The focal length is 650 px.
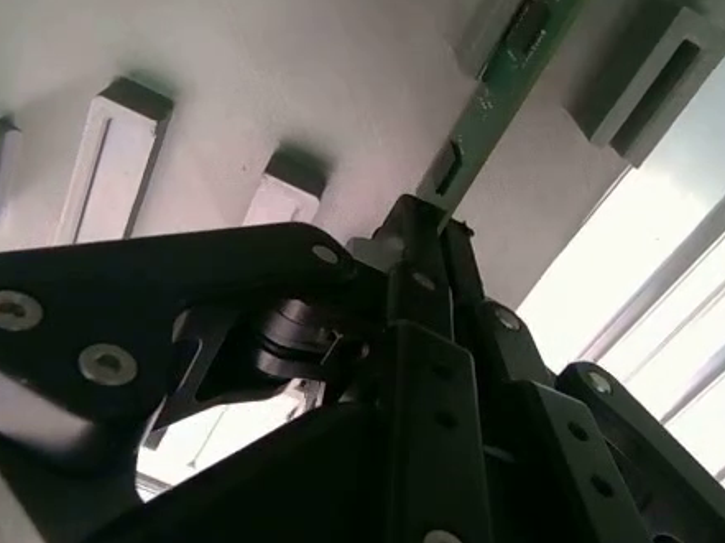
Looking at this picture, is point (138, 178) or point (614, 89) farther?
point (138, 178)

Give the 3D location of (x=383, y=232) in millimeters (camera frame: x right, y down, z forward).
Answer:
(5, -9, 155)

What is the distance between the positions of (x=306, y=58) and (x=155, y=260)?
9.5 cm

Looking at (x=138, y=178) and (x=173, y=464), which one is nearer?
(x=138, y=178)

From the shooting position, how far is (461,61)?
0.544ft

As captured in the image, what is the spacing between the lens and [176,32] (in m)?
0.171

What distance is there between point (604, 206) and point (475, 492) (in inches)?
5.58

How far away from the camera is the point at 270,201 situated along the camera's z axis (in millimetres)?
184

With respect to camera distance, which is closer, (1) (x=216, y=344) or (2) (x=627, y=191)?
(1) (x=216, y=344)

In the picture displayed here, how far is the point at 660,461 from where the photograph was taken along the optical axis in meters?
0.105

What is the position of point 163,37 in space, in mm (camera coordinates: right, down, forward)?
(-52, -61, 172)

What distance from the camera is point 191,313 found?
9.4 centimetres

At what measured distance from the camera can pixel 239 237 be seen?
0.112m

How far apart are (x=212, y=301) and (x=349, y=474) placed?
0.034 meters

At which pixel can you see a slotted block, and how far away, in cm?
(630,68), 15.1 cm

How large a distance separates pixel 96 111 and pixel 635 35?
13.8 cm

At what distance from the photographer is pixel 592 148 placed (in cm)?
18.1

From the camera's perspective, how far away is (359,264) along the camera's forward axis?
0.131 metres
